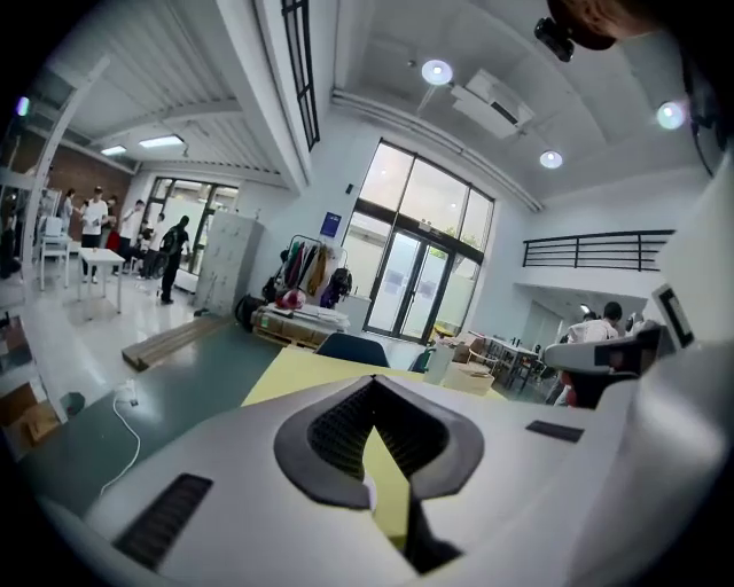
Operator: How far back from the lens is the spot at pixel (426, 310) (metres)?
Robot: 3.98 m.
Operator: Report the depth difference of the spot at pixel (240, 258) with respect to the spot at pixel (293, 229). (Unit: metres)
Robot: -0.48 m.
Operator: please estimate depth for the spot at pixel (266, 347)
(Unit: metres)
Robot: 1.85 m.
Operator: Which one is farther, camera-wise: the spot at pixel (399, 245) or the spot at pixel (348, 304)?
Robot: The spot at pixel (399, 245).
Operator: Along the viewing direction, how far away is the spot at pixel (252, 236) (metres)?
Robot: 2.67 m.
